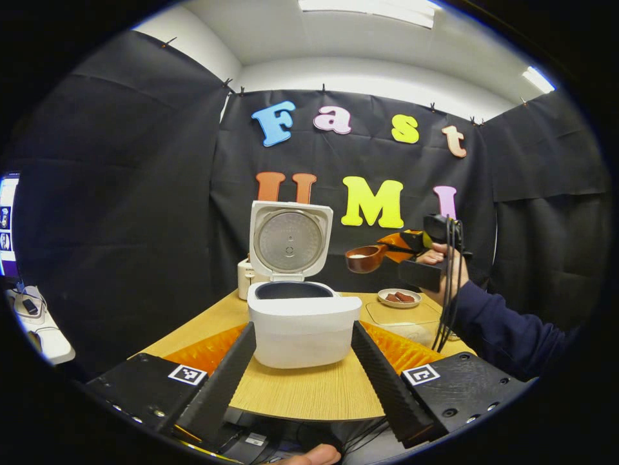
How far is it from the container at 403,320 over to the white rice cooker at 302,323?
Around 45.3 cm
How far is it from the surface at 279,103 over to the surface at 351,374?
Around 141.5 cm
How far is it from the wooden table at 312,390 over to the surface at 138,210?
Around 88.1 cm
How far is it from the surface at 240,139 over to the surface at 458,166?
Around 127.6 cm
